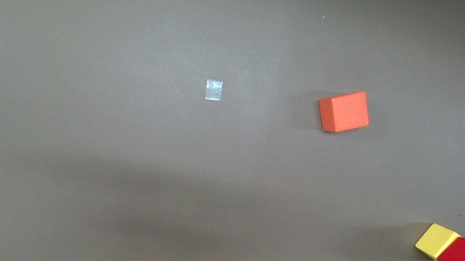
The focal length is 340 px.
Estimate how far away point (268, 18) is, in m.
0.503
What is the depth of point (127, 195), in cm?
54.6
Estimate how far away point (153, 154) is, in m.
0.535
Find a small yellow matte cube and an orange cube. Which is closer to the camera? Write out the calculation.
Small yellow matte cube: pixel (439, 237), depth ≈ 53.4 cm
Orange cube: pixel (344, 112), depth ≈ 48.1 cm
Depths: 48.1 < 53.4
Answer: orange cube
